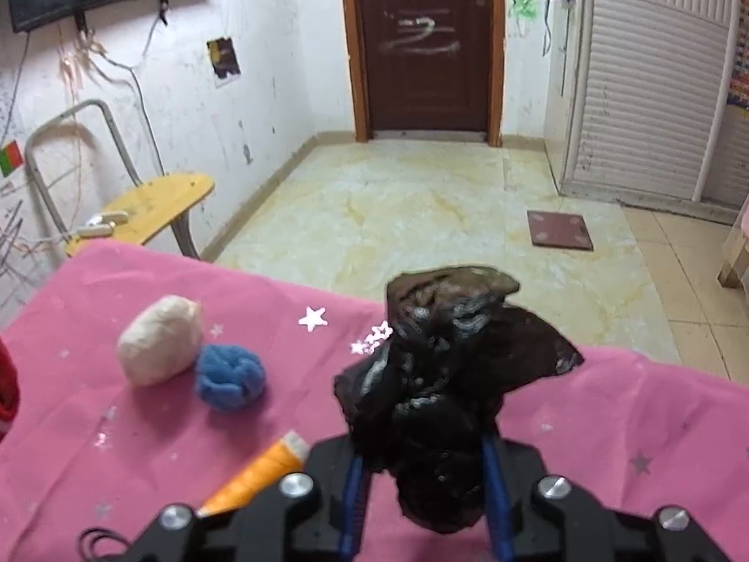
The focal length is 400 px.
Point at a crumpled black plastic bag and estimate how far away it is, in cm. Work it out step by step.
Pixel: (449, 388)
Opposite edges: (386, 472), (514, 279)
Size in the image = √((514 - 386)² + (472 - 279)²) = 232 px
True size ≈ 6.2 cm
Distance from the camera = focal length × true size / size in the image = 400 × 6.2 / 232 = 10.7 cm
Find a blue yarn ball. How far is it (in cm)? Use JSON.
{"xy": [230, 375], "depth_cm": 15.8}
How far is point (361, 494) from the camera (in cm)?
8.8
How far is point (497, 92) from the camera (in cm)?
205.1
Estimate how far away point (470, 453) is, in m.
0.100
